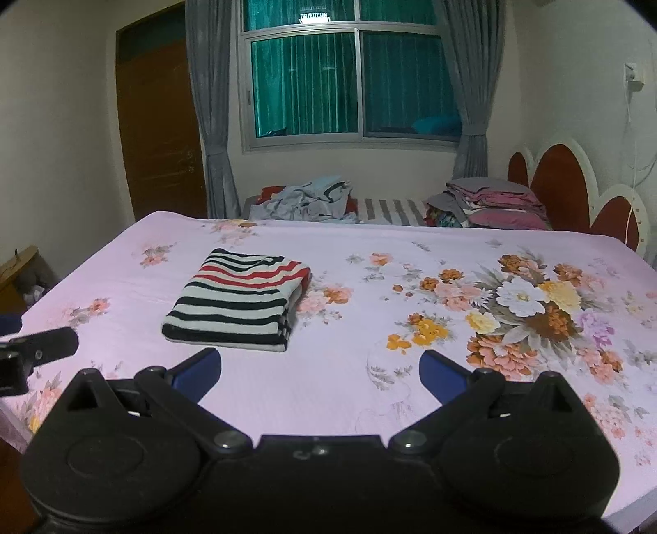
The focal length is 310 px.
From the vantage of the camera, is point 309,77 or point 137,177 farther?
point 137,177

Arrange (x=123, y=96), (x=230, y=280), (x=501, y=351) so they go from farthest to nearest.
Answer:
(x=123, y=96) → (x=230, y=280) → (x=501, y=351)

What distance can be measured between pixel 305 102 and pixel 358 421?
2241 millimetres

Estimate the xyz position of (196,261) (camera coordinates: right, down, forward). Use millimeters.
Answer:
(-322, -46, 726)

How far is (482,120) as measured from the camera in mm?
1778

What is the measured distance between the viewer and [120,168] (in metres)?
2.25

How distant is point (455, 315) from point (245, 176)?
2.10 m

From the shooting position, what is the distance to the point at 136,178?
7.554 feet

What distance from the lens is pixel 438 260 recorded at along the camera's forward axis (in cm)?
71.3

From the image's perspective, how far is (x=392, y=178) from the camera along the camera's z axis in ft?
6.98

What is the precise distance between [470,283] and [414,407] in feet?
1.21

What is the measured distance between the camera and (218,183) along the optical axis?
7.014 ft

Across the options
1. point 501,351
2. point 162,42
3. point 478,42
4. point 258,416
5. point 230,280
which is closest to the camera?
point 258,416

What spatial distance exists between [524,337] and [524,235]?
52.0 cm

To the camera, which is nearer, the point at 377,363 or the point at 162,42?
the point at 377,363

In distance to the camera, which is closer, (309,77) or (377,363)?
(377,363)

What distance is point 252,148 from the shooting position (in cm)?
215.2

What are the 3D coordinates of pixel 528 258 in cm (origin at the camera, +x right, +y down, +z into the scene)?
(55.5, -5.9, 69.0)

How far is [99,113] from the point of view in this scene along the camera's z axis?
1.86 metres

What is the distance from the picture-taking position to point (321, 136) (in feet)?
6.83

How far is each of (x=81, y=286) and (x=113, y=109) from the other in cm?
244.8

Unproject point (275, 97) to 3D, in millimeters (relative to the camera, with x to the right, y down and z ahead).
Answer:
(-363, -1385, 1997)

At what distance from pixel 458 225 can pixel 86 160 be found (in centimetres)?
282.3
